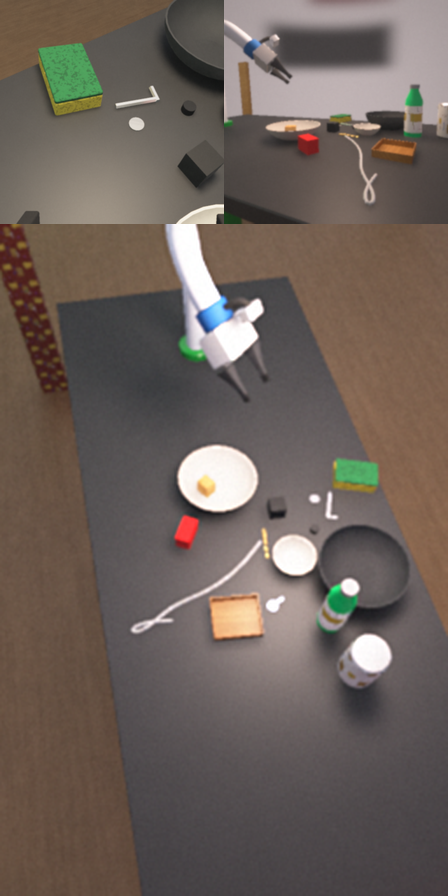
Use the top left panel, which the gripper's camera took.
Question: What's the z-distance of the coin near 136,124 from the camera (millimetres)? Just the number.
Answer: 416

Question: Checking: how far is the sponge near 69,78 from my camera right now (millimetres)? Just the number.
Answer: 409

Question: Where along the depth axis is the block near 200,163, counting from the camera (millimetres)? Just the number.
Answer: 353

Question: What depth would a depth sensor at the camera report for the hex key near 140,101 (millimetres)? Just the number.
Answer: 434

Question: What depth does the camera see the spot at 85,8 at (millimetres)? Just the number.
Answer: 1873

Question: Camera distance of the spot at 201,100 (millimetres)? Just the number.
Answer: 461

